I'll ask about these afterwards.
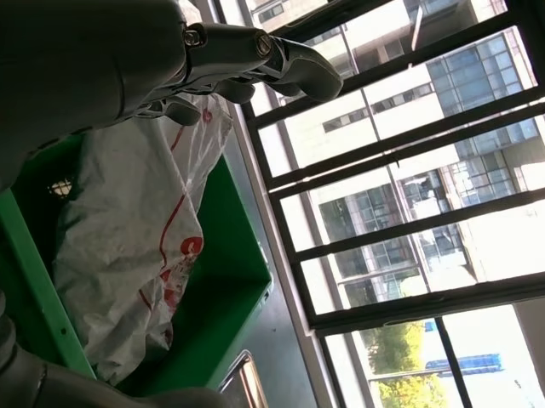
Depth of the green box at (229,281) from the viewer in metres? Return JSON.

{"result_m": 0.59}

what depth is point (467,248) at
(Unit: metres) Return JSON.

{"result_m": 2.60}

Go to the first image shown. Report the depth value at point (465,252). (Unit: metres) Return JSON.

{"result_m": 2.61}

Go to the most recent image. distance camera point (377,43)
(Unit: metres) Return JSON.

{"result_m": 2.73}

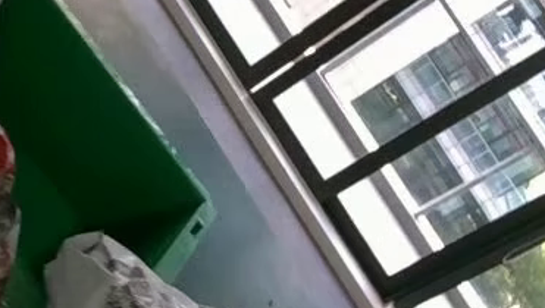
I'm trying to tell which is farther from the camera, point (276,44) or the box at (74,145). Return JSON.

{"result": "point (276,44)"}

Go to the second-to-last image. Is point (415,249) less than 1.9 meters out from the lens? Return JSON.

{"result": false}

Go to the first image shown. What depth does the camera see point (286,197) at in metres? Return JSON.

{"result_m": 2.98}

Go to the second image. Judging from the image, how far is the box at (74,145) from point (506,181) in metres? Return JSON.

{"result_m": 2.45}

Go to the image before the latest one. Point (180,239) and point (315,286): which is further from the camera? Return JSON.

{"result": "point (315,286)"}

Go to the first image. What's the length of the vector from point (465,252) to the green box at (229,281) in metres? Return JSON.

{"result_m": 2.45}

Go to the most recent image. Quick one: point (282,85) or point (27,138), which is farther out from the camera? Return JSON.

{"result": "point (282,85)"}

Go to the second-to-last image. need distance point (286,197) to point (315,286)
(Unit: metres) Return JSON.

{"result_m": 0.74}

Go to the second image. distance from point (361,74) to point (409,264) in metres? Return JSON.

{"result_m": 0.88}

